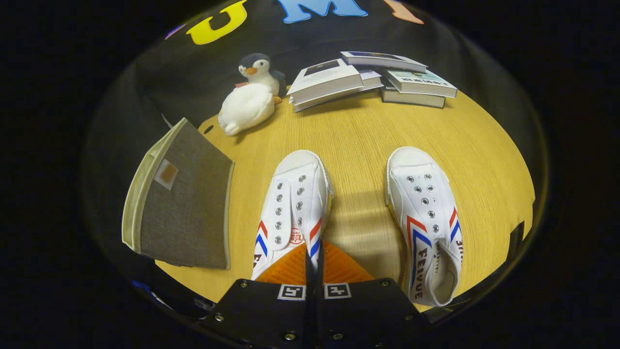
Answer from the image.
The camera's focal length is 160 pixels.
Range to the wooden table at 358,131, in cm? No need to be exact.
29 centimetres.
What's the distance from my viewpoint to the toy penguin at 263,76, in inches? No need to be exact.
15 inches.
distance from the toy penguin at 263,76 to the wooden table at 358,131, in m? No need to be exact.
0.37 metres.
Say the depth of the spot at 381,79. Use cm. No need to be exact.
31 centimetres.
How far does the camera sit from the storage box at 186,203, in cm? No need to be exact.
19 centimetres.
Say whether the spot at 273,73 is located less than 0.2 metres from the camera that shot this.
No.
